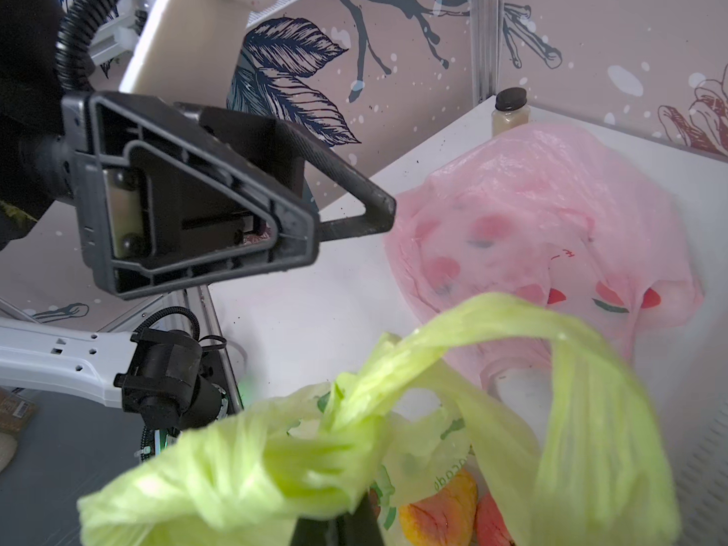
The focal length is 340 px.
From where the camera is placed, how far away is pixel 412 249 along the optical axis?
1.723 ft

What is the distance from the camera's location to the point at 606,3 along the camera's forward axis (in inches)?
21.86

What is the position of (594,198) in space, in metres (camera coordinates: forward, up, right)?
(0.476, 0.091, 0.300)

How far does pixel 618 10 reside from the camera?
1.797 feet

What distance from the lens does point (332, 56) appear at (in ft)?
1.972

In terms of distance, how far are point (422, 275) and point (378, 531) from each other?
437 mm

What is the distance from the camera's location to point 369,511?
0.072m

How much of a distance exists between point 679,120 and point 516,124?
9.53 inches

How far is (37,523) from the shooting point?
412mm

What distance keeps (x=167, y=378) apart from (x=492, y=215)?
488mm

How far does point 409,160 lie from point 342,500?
2.229 feet

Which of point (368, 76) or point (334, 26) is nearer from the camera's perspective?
point (334, 26)

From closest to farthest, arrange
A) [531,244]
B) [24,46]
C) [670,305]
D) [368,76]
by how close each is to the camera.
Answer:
[24,46]
[670,305]
[531,244]
[368,76]

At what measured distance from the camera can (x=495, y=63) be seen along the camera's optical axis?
759 millimetres

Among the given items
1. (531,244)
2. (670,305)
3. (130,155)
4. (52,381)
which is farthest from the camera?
(531,244)

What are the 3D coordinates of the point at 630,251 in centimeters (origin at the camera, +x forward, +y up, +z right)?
(43.1, 2.3, 31.2)

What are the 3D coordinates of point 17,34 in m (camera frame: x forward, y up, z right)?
(0.127, 0.093, -0.145)

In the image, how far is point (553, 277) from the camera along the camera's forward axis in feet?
1.471

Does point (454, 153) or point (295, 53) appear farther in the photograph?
point (454, 153)

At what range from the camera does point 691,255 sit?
16.89 inches

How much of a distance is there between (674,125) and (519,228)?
0.983 feet

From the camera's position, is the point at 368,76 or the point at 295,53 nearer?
the point at 295,53
